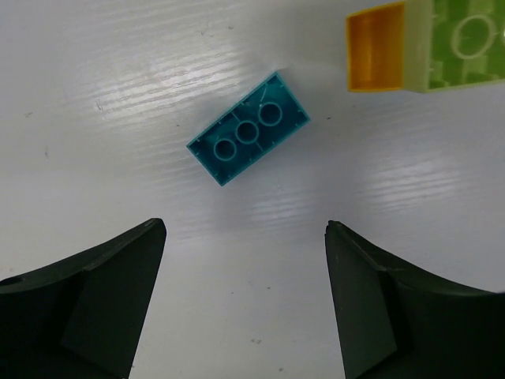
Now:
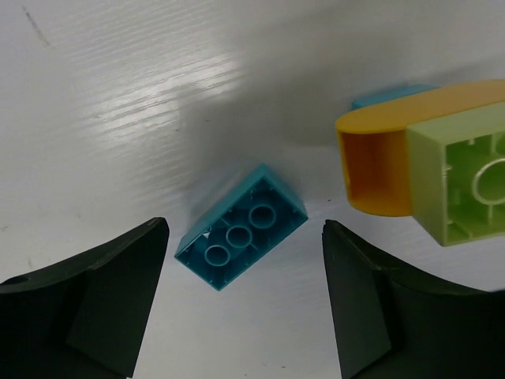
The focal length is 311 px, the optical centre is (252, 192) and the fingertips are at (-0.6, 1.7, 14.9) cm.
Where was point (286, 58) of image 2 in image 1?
out of view
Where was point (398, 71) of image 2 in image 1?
out of view
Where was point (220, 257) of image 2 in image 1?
[227, 151]
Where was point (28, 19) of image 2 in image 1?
out of view
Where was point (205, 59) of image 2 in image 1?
out of view
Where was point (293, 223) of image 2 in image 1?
[296, 124]
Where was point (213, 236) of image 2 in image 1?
[223, 129]
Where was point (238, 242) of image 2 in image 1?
[245, 138]
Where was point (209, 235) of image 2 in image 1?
[220, 128]
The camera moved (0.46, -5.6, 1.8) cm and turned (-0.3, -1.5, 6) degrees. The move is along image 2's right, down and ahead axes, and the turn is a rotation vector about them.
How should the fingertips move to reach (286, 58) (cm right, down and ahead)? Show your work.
In image 1: out of view, so can't triangulate
Depth by eye ≈ 14.0 cm
Right of the camera = (x - centre x) × depth / focal length = (286 - 252) × 14.0 / 311 = 1.5 cm
Down from the camera = (y - centre y) × depth / focal length = (58 - 192) × 14.0 / 311 = -6.0 cm
From the fingertips = (right, down, depth) - fingertips = (1.5, -6.0, 14.0) - (-0.6, 1.7, 14.9) = (2.1, -7.7, -0.9) cm
Between the fingers? no
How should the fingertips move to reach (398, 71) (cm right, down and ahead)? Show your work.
In image 1: out of view, so can't triangulate
Depth by eye ≈ 14.2 cm
Right of the camera ≈ 6.8 cm
Down from the camera ≈ -5.6 cm
From the fingertips = (right, down, depth) - fingertips = (6.8, -5.6, 14.2) - (-0.6, 1.7, 14.9) = (7.4, -7.3, -0.7) cm
Between the fingers? no
